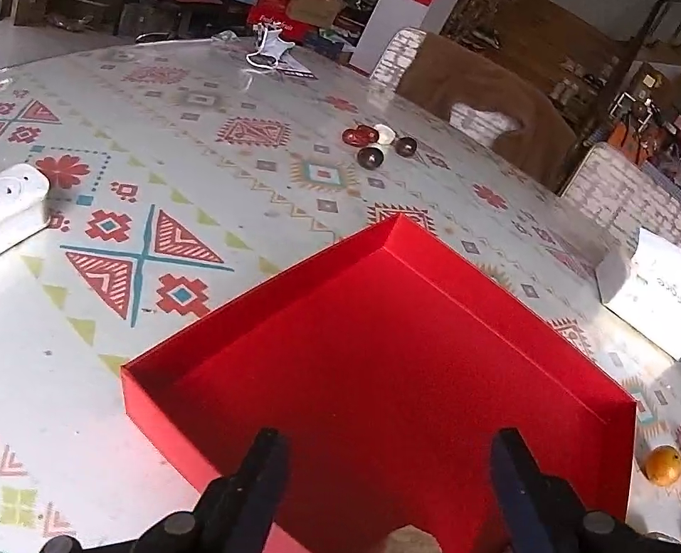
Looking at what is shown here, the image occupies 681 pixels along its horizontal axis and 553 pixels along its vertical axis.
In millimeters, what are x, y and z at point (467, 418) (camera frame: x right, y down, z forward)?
(73, 82, 236)

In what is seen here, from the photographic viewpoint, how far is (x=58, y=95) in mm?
363

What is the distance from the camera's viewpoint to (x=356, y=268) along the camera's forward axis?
304 millimetres

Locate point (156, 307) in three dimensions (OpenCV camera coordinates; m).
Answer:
(-0.101, 0.015, 0.224)

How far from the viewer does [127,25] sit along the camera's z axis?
2670 millimetres

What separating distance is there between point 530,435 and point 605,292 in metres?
0.283

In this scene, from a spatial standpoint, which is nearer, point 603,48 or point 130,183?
point 130,183

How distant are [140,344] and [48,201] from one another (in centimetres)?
12.2

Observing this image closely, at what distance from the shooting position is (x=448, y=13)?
2361 mm

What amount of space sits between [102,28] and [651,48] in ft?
16.638

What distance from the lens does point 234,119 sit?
430mm

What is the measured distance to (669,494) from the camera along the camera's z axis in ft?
0.800

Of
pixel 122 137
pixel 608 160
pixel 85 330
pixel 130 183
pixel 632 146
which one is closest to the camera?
pixel 85 330

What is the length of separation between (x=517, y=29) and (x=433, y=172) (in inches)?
148.39

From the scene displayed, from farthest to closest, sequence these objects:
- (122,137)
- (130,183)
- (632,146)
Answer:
(632,146), (122,137), (130,183)

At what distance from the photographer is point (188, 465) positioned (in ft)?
0.494

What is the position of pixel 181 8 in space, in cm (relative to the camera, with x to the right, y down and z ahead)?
(-118.3, -193.0, 256.9)

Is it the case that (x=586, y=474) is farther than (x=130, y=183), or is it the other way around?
(x=130, y=183)

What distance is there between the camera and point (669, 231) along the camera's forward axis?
791mm

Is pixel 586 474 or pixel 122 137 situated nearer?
pixel 586 474

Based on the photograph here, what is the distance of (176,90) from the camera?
44.9cm

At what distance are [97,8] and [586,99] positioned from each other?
3.978 m

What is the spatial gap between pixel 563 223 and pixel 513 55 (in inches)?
133.07
